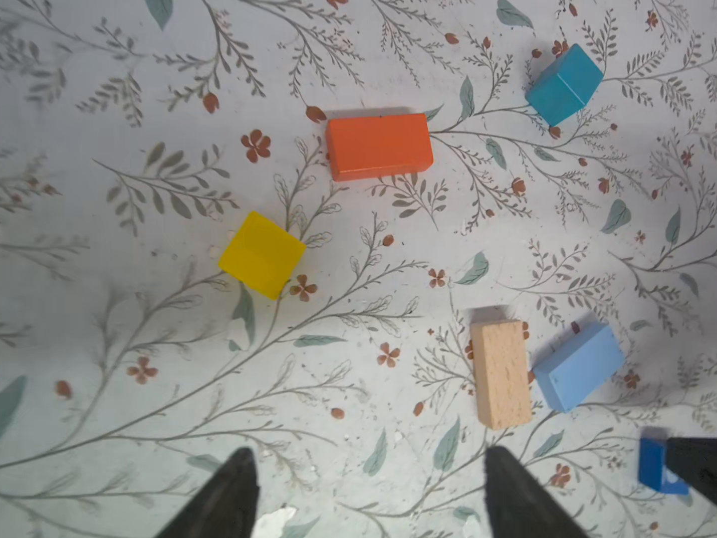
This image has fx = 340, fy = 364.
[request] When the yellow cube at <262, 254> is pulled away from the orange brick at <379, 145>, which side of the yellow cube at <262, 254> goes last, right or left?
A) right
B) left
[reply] A) right
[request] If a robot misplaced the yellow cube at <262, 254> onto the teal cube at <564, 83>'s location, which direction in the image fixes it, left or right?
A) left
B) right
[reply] A) left
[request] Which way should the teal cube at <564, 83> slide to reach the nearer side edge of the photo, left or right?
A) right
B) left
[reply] A) right
